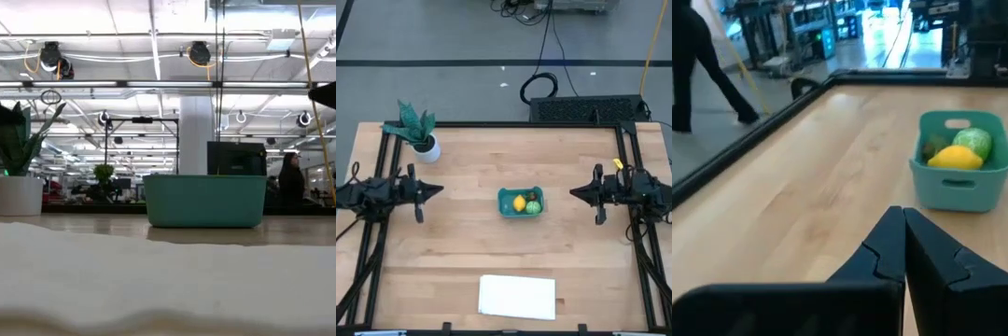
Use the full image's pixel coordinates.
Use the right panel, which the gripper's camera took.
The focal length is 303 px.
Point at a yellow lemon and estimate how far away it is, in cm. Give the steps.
Location: (956, 157)
Edges: (932, 157), (980, 157)
Size in the image = 980 − 932 = 48 px
True size ≈ 5.5 cm
Depth = focal length × true size ÷ size in the image = 303 × 5.5 ÷ 48 = 34.7 cm
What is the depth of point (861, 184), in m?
0.38
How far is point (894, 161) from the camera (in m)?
0.43
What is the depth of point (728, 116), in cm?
299.6
